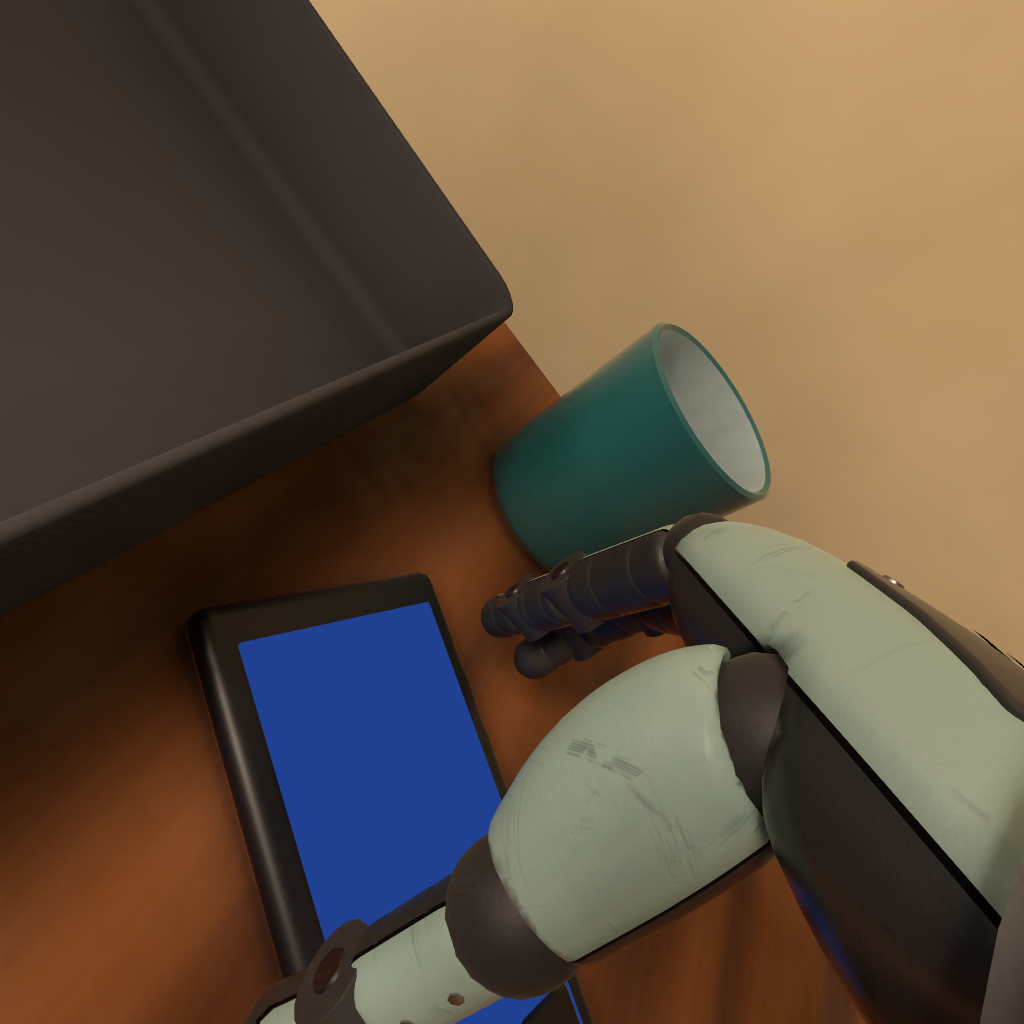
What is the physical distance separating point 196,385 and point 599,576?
11.1 centimetres

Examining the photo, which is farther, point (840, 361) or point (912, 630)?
point (840, 361)

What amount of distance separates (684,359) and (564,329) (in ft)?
1.093

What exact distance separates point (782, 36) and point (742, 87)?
0.033 meters

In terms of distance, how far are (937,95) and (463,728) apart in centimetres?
46.6

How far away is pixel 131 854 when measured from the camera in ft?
0.401

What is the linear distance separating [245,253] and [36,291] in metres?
0.065

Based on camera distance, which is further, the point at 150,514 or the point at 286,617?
the point at 286,617

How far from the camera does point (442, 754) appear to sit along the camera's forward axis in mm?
168

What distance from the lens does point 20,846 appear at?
11.2 centimetres

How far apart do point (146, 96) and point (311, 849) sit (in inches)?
8.37

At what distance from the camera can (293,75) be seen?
0.211 meters

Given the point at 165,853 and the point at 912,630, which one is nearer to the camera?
the point at 912,630

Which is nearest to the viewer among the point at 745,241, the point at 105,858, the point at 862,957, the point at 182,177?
the point at 862,957

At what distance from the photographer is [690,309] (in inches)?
20.53

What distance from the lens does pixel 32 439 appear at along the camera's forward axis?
0.138m

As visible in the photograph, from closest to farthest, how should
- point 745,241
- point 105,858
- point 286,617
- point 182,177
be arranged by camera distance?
point 105,858, point 286,617, point 182,177, point 745,241

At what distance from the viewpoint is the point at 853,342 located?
49.2 cm

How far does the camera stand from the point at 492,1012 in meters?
0.148

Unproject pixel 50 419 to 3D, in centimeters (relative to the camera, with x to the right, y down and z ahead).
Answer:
(-9.5, -1.9, 14.2)

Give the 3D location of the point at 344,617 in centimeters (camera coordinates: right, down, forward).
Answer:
(-4.0, 2.5, 16.7)

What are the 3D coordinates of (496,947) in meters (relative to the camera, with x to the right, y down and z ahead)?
(-0.002, 0.050, 0.079)

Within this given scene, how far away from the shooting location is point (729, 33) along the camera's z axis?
43.3 cm
